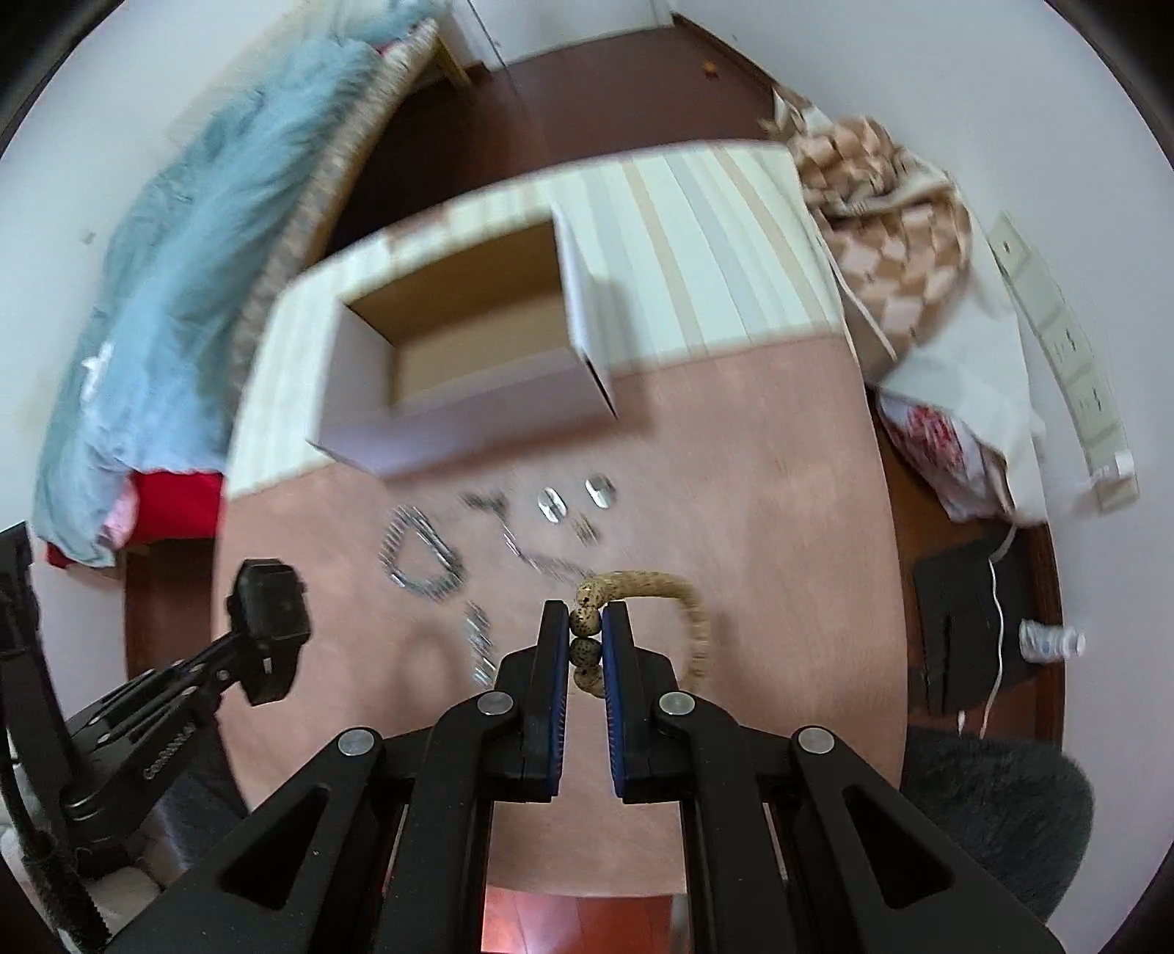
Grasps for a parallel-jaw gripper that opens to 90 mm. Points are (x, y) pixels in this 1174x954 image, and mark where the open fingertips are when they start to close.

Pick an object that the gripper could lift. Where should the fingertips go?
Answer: [[542, 306], [621, 287]]

